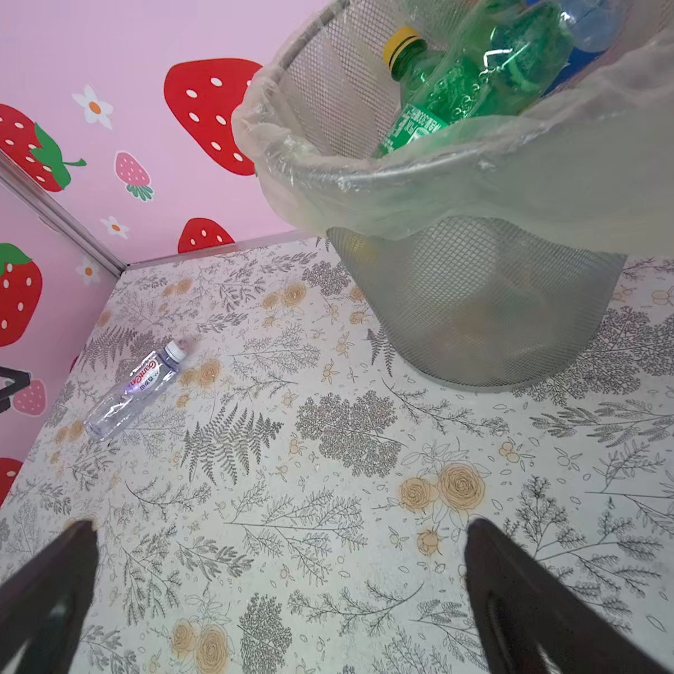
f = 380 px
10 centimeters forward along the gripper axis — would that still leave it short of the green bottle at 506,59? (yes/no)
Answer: Yes
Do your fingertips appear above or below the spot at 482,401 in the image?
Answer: Below
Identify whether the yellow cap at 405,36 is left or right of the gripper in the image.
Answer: right
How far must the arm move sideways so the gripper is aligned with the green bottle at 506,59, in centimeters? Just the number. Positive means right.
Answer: 15.2
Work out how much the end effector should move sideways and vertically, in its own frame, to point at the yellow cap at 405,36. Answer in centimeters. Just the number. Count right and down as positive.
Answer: [10.4, -14.8]
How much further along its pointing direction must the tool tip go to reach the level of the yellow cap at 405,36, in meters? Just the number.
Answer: 0.307
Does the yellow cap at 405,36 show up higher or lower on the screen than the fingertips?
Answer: Higher
